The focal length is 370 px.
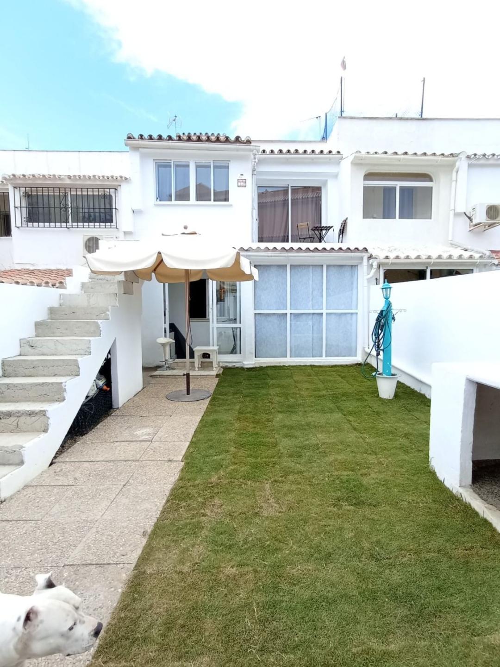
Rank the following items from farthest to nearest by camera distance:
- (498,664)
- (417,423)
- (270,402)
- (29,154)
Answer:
1. (29,154)
2. (270,402)
3. (417,423)
4. (498,664)

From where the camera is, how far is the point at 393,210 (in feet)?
45.8

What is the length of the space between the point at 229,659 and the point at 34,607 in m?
1.16

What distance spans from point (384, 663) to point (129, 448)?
411cm

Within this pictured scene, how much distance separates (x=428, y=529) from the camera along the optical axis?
3346 millimetres

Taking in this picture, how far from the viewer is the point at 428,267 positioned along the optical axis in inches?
432

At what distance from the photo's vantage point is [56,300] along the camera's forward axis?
23.7 ft

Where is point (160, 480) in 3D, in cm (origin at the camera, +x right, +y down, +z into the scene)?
(-104, 172, 434)

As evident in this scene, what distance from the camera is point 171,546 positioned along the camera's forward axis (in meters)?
3.13

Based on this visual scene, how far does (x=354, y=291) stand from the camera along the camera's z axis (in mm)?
11266

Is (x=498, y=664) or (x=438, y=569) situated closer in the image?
(x=498, y=664)

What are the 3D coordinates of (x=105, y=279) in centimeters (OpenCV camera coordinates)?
(-329, -124, 845)

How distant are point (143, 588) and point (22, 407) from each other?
3222 mm

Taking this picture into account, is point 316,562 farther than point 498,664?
Yes

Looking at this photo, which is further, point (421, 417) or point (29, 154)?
point (29, 154)

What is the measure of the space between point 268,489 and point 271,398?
3748 millimetres

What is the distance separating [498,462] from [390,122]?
14866 mm

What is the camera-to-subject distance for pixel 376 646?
2197 mm

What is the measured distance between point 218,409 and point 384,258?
666cm

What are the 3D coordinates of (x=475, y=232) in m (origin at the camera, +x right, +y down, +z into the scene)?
(8.26, -3.68, 13.59)

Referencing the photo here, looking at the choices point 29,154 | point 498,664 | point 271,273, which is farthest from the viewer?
point 29,154

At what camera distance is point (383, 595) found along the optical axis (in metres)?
2.58

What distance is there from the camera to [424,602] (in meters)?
2.52
